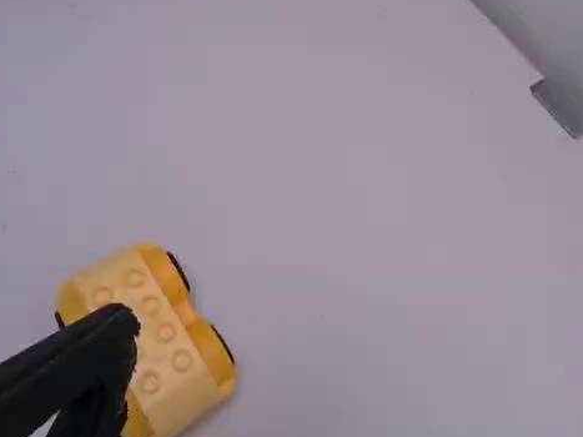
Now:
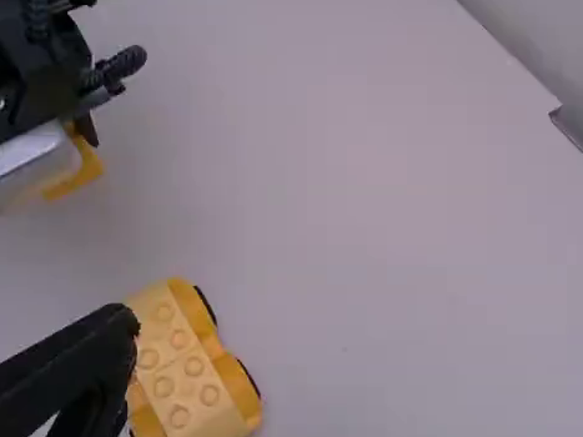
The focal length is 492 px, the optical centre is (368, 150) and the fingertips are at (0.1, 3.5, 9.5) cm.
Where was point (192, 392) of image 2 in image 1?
[164, 357]
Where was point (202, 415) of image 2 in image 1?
[175, 380]
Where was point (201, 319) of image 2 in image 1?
[174, 284]
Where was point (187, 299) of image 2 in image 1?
[160, 265]
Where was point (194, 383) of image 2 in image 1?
[166, 349]
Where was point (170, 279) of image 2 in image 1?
[141, 245]
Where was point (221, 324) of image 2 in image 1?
[196, 292]
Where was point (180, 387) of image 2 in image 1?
[151, 352]
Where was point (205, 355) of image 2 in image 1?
[177, 321]
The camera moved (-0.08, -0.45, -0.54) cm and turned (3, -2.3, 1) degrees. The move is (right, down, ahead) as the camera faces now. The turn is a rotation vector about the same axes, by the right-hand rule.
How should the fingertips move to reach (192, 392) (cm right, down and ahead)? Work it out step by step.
In image 1: (164, 357)
Lens distortion: small
Corrected for the turn = (164, 357) rotated by (-3, 2.3, -1) degrees = (186, 388)
Shift in x = 186 - 192 = -6 px, too small to triangulate
Depth by eye ≈ 23.6 cm
Right of the camera = (x - centre x) · depth / focal length = (192 - 368) · 23.6 / 492 = -8.4 cm
Down from the camera = (y - centre y) · depth / focal length = (392 - 150) · 23.6 / 492 = 11.6 cm
Offset = (right, down, depth) - fingertips = (-8.4, 11.6, 23.6) - (0.1, 3.5, 9.5) = (-8.5, 8.1, 14.1) cm
Between the fingers? no
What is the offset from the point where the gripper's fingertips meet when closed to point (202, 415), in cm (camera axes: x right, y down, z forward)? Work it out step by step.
In image 1: (175, 380)
Lens distortion: small
Corrected for the turn = (175, 380) rotated by (-3, 2.3, -1) degrees = (197, 412)
Shift in x = 197 - 202 = -5 px, too small to triangulate
Depth by eye ≈ 23.2 cm
Right of the camera = (x - centre x) · depth / focal length = (202 - 368) · 23.2 / 492 = -7.8 cm
Down from the camera = (y - centre y) · depth / focal length = (415 - 150) · 23.2 / 492 = 12.5 cm
Offset = (right, down, depth) - fingertips = (-7.8, 12.5, 23.2) - (0.1, 3.5, 9.5) = (-7.9, 9.0, 13.7) cm
Between the fingers? no
